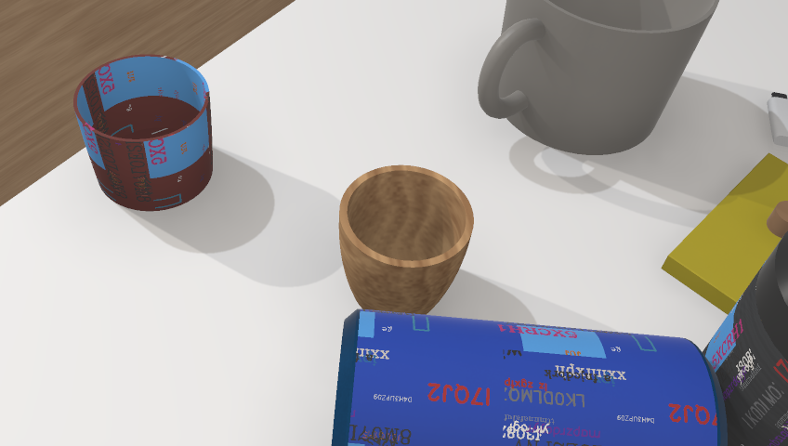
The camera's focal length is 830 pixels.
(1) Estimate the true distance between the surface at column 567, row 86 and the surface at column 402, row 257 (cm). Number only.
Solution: 11.4
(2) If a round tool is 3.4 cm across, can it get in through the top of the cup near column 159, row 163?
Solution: Yes
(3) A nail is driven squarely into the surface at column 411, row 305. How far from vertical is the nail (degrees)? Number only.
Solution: 80
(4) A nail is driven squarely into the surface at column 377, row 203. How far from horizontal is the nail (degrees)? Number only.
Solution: 5
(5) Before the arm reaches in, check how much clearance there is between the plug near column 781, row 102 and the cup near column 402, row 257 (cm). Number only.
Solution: 20.1
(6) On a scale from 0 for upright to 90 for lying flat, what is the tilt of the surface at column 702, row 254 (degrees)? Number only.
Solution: 90
